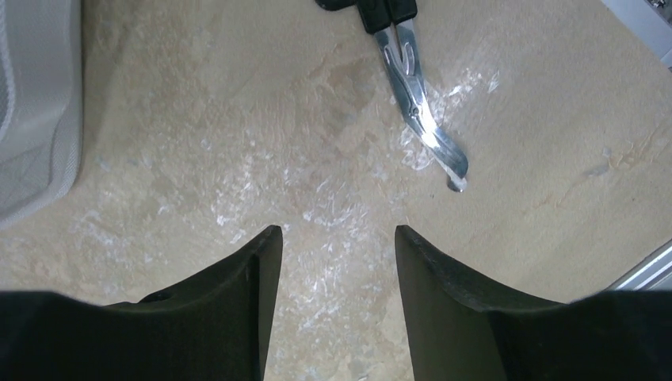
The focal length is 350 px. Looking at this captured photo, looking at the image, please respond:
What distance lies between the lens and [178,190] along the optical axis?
0.678 ft

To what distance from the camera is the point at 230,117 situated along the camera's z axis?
0.19 meters

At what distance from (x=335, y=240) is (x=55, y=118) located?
0.16 metres

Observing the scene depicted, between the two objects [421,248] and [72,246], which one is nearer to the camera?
[421,248]

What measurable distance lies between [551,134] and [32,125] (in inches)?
9.93

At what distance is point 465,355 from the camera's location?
6.6 cm

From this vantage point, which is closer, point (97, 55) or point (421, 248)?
point (421, 248)

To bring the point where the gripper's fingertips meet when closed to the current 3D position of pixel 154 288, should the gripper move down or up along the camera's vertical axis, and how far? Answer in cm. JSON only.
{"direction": "down", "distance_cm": 4.9}

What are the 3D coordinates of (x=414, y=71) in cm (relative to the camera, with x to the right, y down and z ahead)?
(3.7, -6.3, 17.5)

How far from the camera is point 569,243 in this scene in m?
0.22

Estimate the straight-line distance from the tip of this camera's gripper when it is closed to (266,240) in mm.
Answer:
38

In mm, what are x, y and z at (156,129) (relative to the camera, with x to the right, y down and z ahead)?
(-103, -37, 190)

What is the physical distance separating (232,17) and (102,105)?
0.286 ft

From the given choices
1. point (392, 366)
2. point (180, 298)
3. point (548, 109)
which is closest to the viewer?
point (180, 298)

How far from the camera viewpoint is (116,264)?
0.23m

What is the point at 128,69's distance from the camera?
17.6 cm

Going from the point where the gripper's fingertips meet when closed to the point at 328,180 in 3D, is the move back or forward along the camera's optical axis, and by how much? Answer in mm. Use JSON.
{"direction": "forward", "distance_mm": 54}

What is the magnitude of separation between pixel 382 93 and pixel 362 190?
5.7cm

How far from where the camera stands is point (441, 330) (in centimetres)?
8.1

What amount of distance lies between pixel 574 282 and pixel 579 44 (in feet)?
0.52

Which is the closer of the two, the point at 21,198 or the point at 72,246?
the point at 21,198

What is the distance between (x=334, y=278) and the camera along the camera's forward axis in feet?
0.77

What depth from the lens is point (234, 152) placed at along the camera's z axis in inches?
7.72

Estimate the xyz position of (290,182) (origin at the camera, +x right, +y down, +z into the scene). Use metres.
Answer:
(-0.031, -0.008, 0.204)

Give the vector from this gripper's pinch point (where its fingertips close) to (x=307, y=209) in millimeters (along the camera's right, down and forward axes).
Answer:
(-20, -7, 62)

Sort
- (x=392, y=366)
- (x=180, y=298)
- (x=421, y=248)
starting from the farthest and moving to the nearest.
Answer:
(x=392, y=366), (x=421, y=248), (x=180, y=298)

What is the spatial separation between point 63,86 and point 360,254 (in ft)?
0.58
